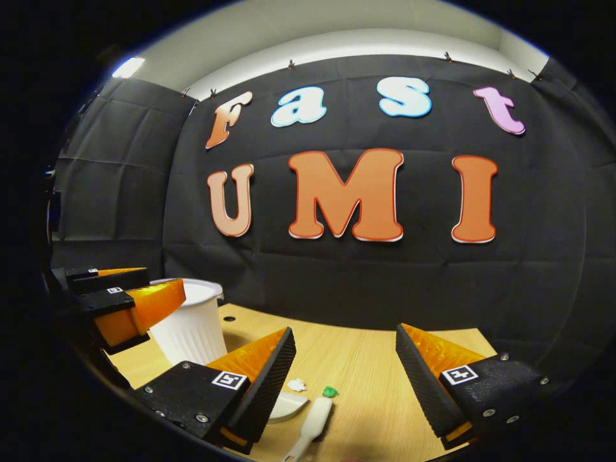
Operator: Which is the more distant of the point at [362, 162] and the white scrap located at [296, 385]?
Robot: the point at [362, 162]
